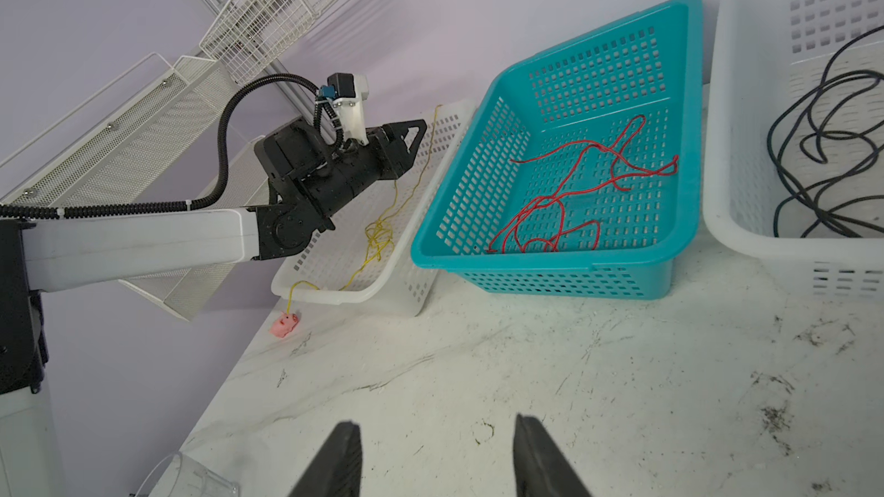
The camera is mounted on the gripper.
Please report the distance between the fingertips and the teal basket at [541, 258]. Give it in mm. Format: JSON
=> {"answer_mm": 224}
